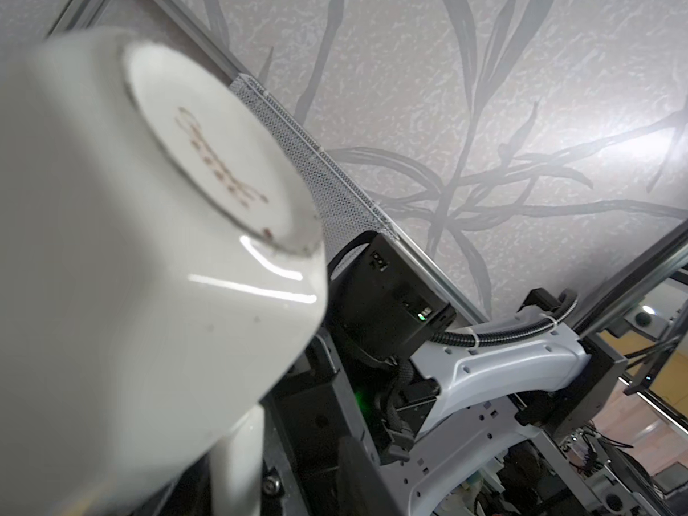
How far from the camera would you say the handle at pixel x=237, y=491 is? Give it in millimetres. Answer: 76 mm
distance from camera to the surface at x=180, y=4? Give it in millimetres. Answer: 568 mm
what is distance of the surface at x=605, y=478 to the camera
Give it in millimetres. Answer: 787 mm
